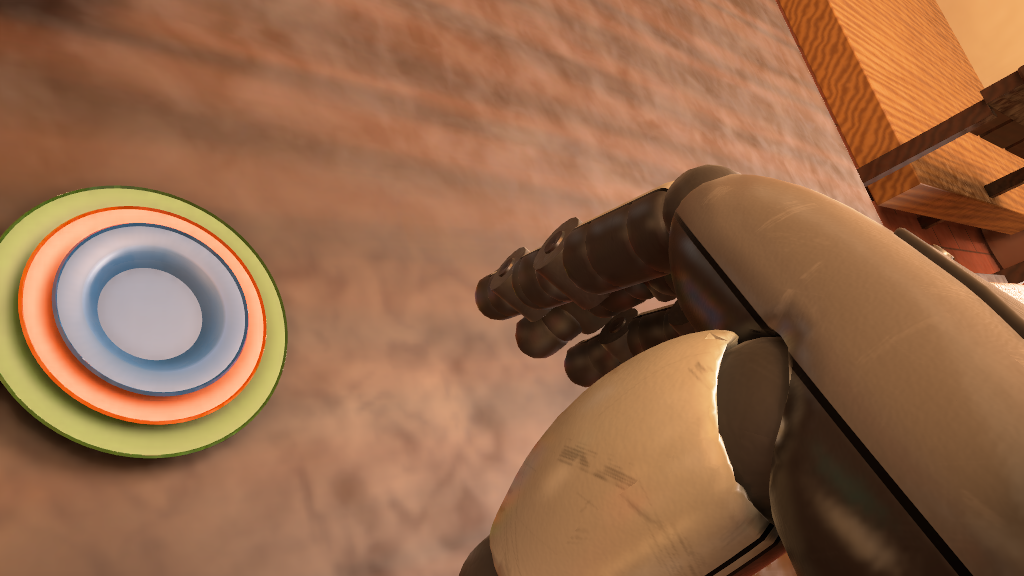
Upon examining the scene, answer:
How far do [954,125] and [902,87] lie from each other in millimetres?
847

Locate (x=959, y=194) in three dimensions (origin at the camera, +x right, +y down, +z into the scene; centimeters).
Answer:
(187.9, -39.3, 329.2)

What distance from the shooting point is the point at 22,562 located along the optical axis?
270 millimetres

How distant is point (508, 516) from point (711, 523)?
0.080ft

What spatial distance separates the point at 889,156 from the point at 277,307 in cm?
290.0

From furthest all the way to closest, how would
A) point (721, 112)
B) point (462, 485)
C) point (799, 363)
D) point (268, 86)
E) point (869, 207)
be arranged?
point (869, 207) > point (721, 112) > point (268, 86) > point (462, 485) > point (799, 363)

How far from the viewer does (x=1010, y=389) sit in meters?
0.060

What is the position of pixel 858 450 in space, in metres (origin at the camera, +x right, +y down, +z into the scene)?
(0.028, 0.013, 0.062)

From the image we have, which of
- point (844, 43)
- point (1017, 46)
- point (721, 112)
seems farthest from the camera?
point (1017, 46)

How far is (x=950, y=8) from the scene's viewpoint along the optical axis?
5351mm

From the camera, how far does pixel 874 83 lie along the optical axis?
3128 mm

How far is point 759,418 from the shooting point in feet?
0.241

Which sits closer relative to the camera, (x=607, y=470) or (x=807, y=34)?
(x=607, y=470)

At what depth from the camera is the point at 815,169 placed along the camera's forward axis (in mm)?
963

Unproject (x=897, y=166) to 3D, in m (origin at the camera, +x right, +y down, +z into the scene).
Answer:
(1.384, -0.436, 2.814)

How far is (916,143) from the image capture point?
2.754m

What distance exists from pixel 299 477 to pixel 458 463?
0.299 feet

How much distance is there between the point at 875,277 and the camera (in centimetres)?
7.5

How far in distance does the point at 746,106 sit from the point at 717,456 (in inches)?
35.08

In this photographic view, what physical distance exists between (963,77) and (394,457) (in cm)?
515.6

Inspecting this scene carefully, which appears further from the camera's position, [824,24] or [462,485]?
[824,24]

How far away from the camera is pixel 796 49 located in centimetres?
112.2

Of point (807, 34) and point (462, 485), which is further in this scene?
point (807, 34)
